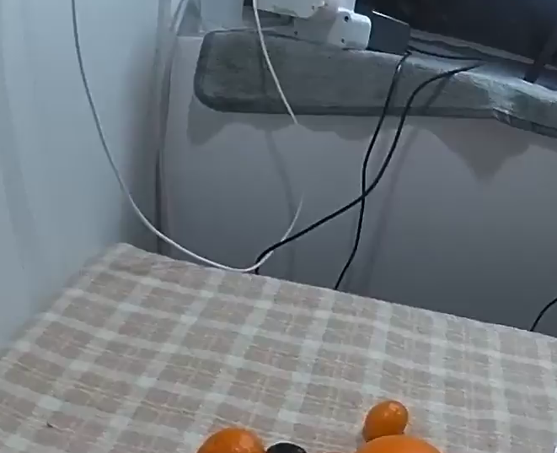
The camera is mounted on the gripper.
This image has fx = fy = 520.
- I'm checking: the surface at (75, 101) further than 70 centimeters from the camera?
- no
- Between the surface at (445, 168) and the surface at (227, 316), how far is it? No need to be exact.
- I'd say 29 centimeters.
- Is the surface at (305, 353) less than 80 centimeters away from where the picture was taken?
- yes
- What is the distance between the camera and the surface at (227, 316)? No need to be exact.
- About 40 centimeters from the camera.
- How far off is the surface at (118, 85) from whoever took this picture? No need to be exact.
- The depth is 47 centimeters.
